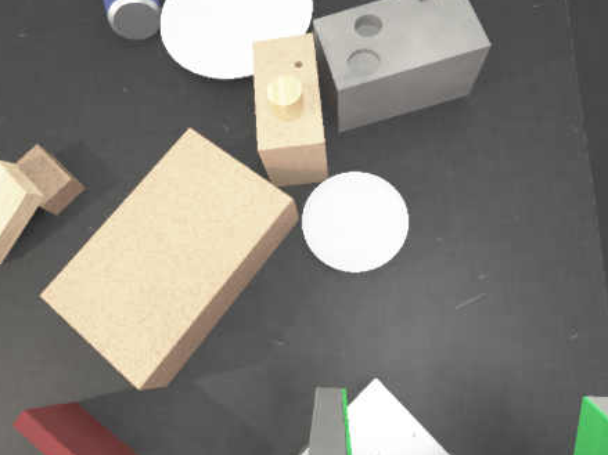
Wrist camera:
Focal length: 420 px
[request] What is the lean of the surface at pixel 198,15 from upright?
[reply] 57 deg
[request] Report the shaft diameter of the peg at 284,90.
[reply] 0.026 meters
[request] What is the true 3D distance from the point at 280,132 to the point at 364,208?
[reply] 0.102 meters
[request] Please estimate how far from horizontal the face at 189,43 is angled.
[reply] 37 deg
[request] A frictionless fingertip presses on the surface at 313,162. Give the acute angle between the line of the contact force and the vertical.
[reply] 90 deg
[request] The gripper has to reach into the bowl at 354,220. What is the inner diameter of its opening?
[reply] 0.084 meters
